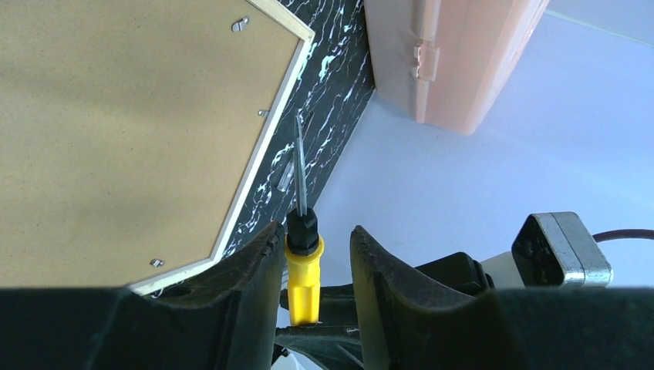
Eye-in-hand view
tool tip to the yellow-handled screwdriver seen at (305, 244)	1.1 centimeters.
